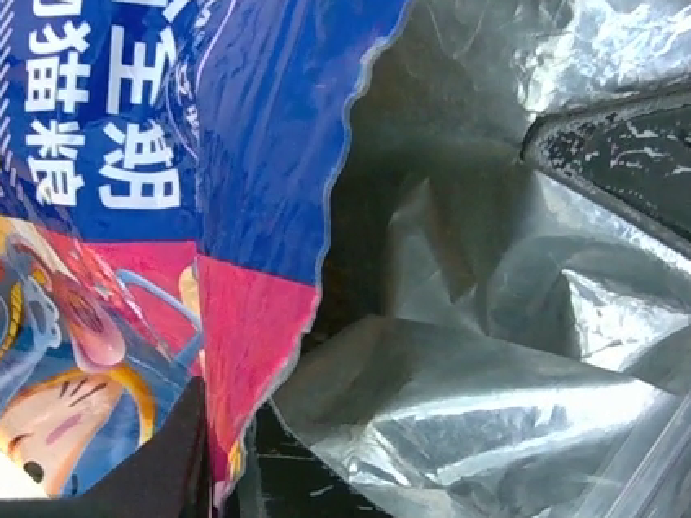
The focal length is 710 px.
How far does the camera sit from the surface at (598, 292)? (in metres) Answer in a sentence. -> The surface at (598, 292) lies at roughly 0.219 m from the camera.
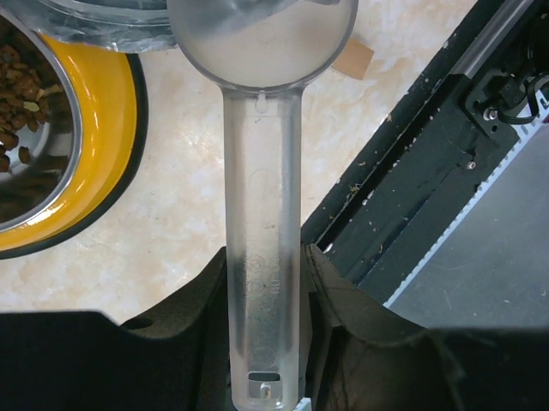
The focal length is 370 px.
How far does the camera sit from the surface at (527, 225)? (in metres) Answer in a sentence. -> The surface at (527, 225) lies at roughly 0.465 m from the camera.
